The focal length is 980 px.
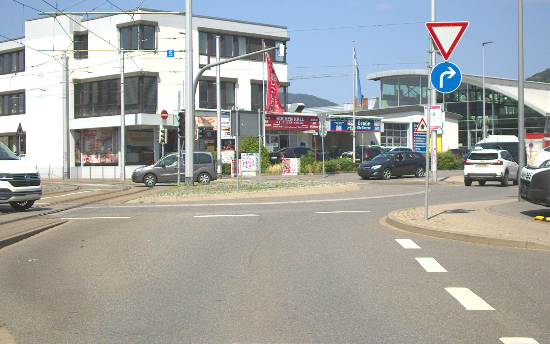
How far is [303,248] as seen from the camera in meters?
15.4

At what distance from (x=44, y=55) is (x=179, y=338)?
68.7 m

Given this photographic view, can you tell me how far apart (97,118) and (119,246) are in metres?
55.0

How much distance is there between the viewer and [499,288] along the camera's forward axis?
11.1 meters

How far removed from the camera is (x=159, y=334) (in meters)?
8.13

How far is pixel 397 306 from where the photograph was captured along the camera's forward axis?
9.69 metres

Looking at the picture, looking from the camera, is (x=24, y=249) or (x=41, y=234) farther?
(x=41, y=234)

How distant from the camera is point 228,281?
1163cm

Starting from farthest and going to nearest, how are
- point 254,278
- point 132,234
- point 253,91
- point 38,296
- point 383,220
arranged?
1. point 253,91
2. point 383,220
3. point 132,234
4. point 254,278
5. point 38,296

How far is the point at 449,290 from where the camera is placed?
1079cm

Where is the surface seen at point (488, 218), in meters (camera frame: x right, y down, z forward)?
(4.21, 0.98, 19.17)

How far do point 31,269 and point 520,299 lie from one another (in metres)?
6.38

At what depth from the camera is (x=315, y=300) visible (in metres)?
10.1

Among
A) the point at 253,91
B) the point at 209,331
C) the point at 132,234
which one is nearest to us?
the point at 209,331

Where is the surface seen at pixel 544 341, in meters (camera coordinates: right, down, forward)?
(2.17, 1.38, 7.87)

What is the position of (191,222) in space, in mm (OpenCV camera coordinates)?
(-1744, 1130, 20898)

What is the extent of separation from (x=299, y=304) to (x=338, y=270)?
119 inches

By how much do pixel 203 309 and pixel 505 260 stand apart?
18.8ft

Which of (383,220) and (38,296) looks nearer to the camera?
(38,296)

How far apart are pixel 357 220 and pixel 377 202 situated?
6.87 m

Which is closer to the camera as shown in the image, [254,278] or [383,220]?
[254,278]

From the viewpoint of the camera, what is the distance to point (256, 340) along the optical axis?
26.0 feet

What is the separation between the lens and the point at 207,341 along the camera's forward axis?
25.9 ft
